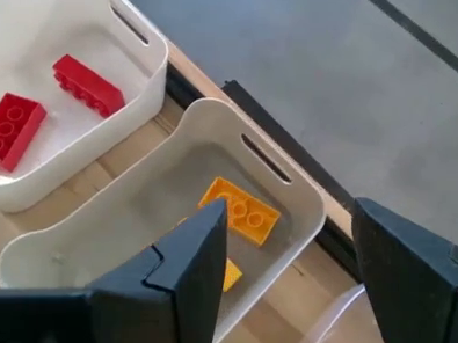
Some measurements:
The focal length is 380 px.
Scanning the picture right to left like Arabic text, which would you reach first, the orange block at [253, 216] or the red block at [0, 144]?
The orange block.
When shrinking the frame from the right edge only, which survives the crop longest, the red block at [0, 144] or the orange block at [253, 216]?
The red block.
